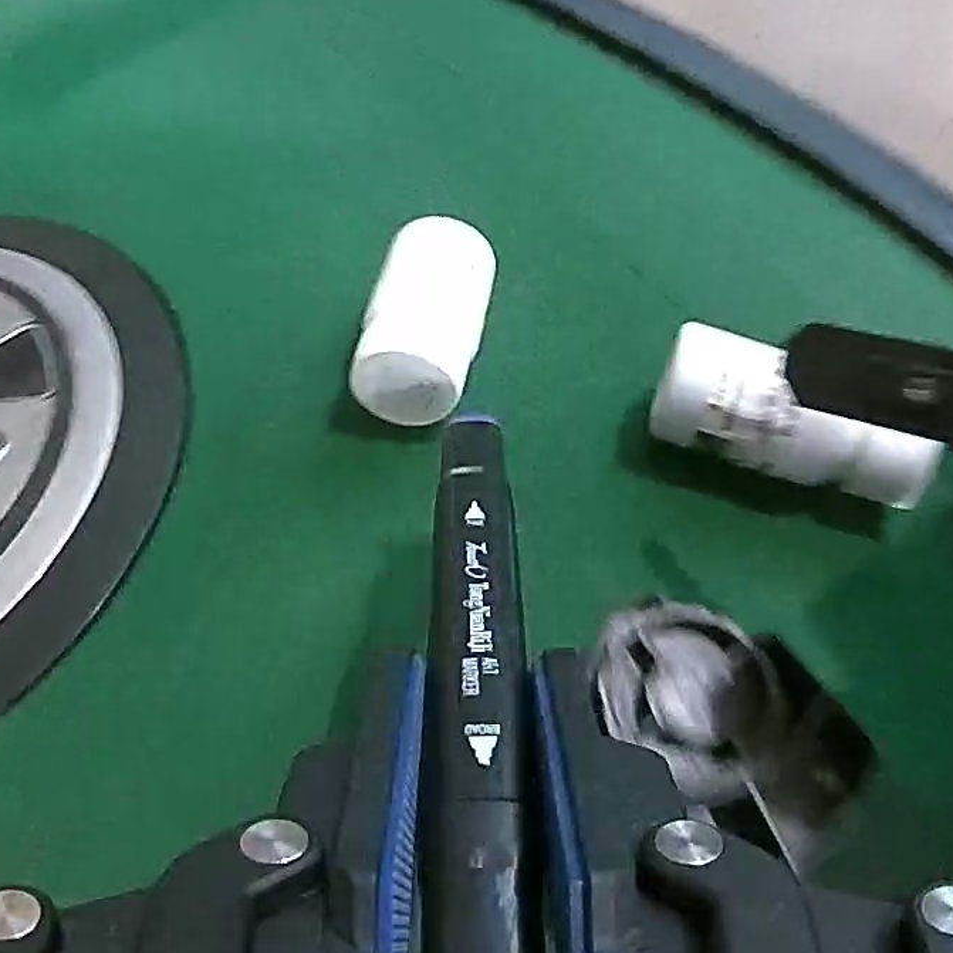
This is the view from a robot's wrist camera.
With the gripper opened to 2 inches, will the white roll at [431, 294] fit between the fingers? Yep.
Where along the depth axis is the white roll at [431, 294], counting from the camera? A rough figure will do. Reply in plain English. The range from the camera to the white roll at [431, 294] is 10 inches.
